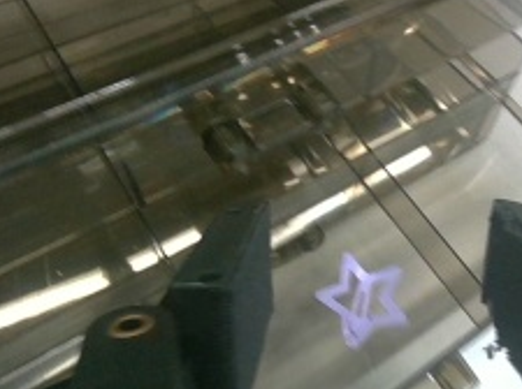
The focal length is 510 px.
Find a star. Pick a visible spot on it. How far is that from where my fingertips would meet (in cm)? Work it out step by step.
Where the fingertips would meet: at (377, 256), depth ≈ 11.4 cm
Star: at (363, 285), depth ≈ 20.0 cm
Forward = object depth − fingertip depth = 20.0 − 11.4 = 8.6 cm
Right of the fingertips ≈ 0.2 cm
Down from the fingertips ≈ 1.8 cm
Distance = √(forward² + right² + down²) = √(8.6² + 0.2² + 1.8²) = 8.8 cm
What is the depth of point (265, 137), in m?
0.12
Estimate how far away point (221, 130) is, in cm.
11.9
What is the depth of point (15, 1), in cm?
25.2
